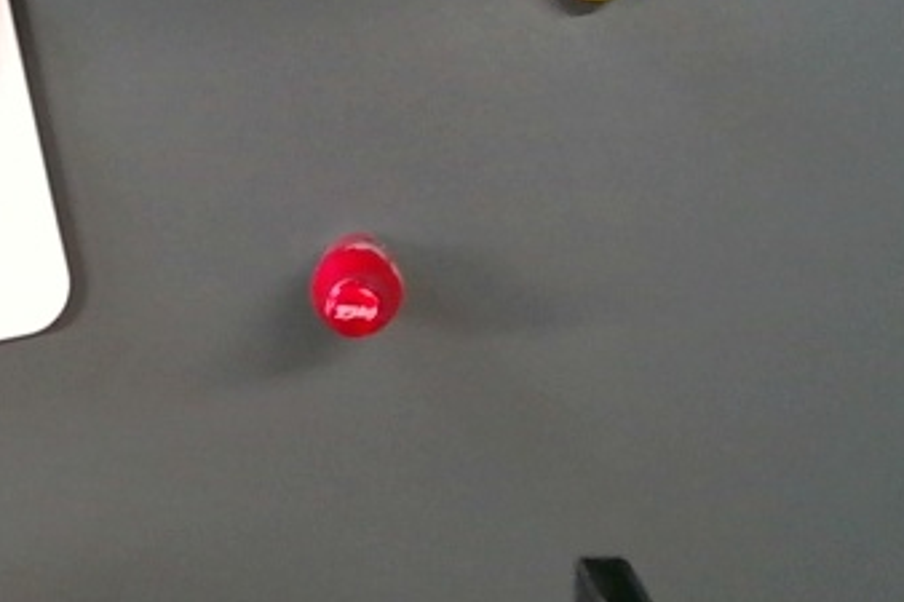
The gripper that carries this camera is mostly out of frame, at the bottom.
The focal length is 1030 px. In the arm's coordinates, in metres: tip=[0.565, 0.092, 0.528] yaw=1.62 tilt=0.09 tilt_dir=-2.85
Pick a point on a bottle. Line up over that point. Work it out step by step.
Bottle: at (362, 287)
Going straight down, the gripper lands at: (326, 296)
Error right in the image ≈ 0.018 m
Error up in the image ≈ 0.005 m
Image right, in the arm's axes = (cos(yaw), sin(yaw)) = (cos(1.62), sin(1.62)) = (-0.049, 0.999)
Image up, in the arm's axes = (-sin(yaw), cos(yaw)) = (-0.999, -0.049)
Move = error right * image right + error up * image up = 0.018 * (-0.049, 0.999) + 0.005 * (-0.999, -0.049) = (-0.006, 0.018) m
Target = tip + move = (0.565, 0.092) + (-0.006, 0.018) = (0.559, 0.110) m
Length of the move = sqrt((-0.006)^2 + 0.018^2) = 0.019 m
Lined up before moving (within 0.02 m)? 0.019 < 0.02, so yes
